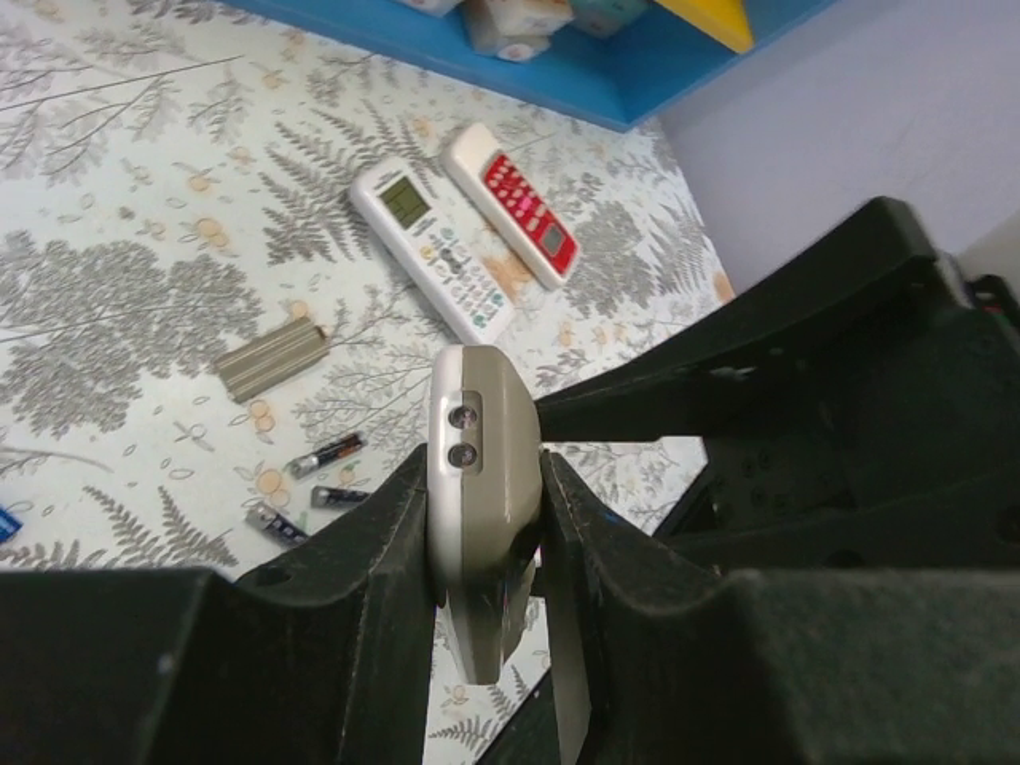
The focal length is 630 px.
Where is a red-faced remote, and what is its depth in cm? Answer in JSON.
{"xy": [513, 201], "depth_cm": 45.9}
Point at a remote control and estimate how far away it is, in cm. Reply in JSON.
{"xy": [483, 462], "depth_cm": 11.0}
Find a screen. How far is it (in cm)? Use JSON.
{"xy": [405, 200], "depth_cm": 38.3}
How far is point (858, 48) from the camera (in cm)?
60.2
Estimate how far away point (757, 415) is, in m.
0.20
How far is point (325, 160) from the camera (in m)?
0.37
